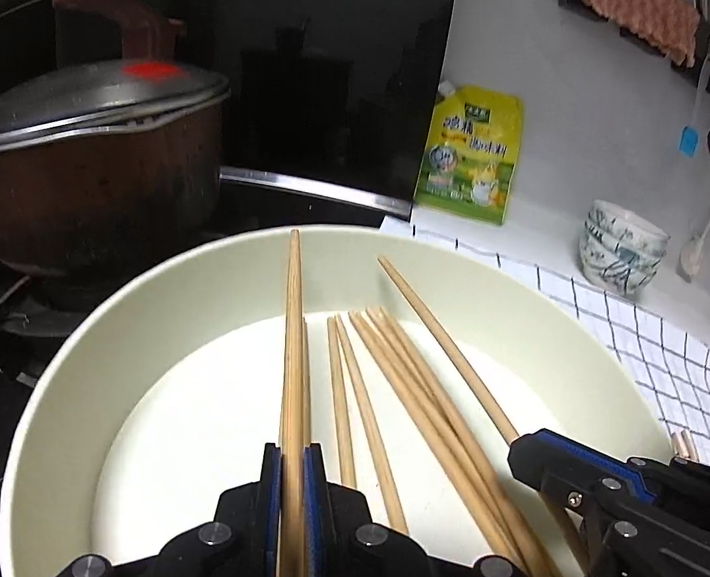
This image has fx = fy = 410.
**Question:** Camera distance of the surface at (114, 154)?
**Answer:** About 6.6 inches

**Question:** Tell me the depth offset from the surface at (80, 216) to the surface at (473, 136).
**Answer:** About 12.1 inches

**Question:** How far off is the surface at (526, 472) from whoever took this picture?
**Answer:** About 5.1 inches

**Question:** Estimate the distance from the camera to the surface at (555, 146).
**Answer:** About 18.8 inches

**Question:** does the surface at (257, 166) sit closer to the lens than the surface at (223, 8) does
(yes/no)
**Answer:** No

